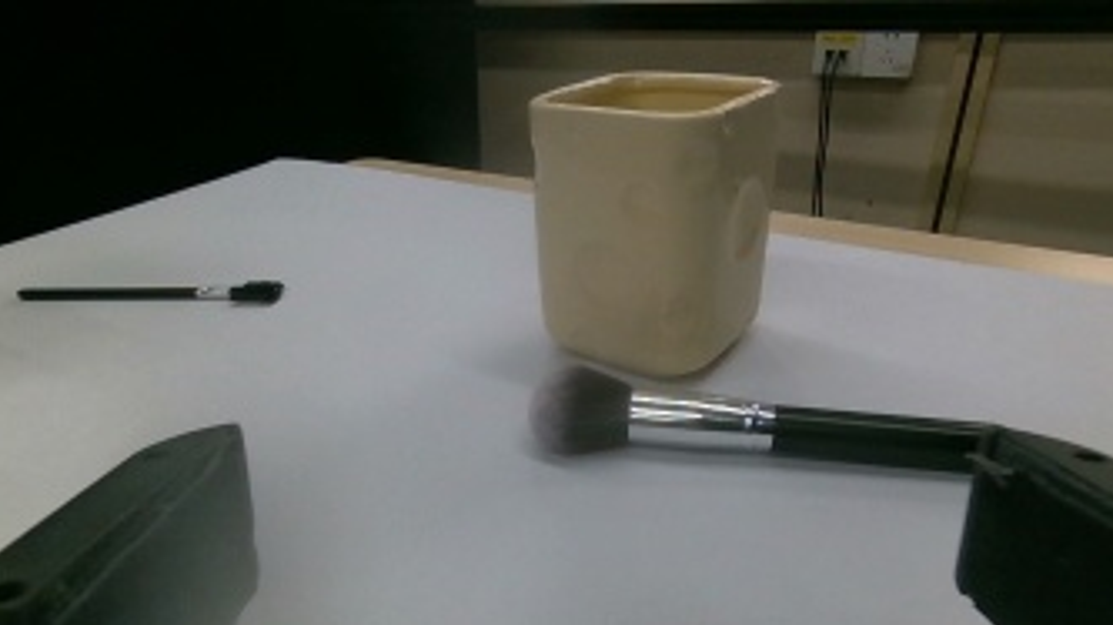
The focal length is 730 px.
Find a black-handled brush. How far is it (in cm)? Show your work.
Pixel: (589, 409)
Endpoints: (532, 409), (993, 429)
Size in the image = sqrt((993 - 532)^2 + (429 - 409)^2) = 461 px
Real size ≈ 15.7 cm
Distance = focal length * real size / size in the image = 730 * 15.7 / 461 = 24.9 cm
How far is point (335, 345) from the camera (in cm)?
35.5
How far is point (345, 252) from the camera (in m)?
0.464
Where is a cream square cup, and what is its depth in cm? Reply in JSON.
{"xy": [653, 142], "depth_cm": 25.1}
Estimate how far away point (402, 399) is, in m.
0.309
